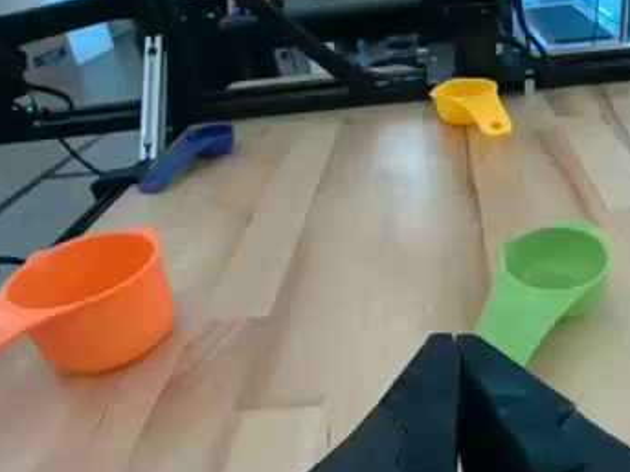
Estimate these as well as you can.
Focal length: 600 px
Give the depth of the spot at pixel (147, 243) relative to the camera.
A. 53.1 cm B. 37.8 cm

B.

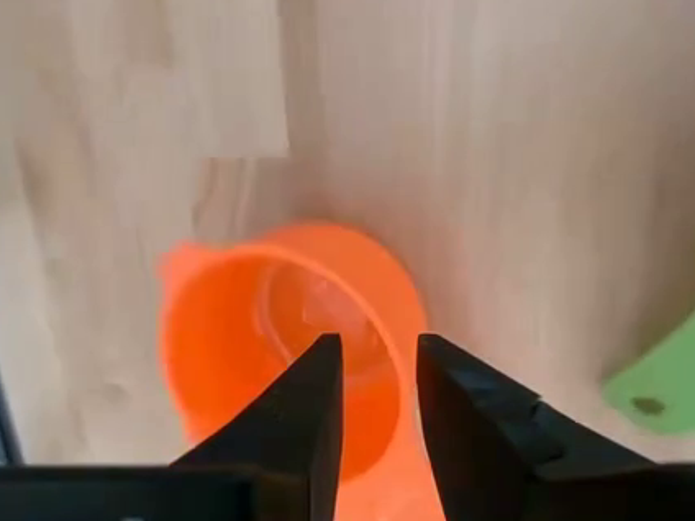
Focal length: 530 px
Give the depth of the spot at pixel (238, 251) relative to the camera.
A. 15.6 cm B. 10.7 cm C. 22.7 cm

A.

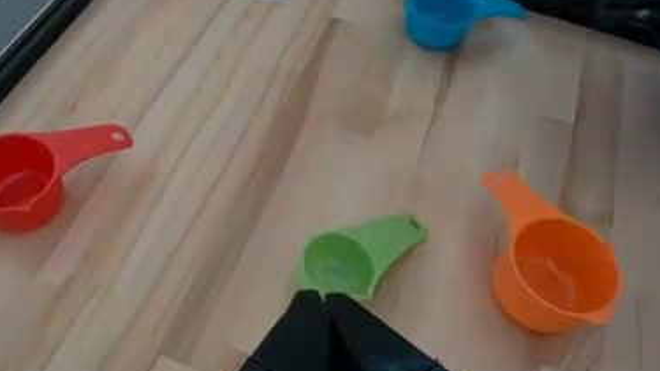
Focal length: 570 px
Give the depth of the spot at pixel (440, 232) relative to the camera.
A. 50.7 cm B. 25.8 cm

A.

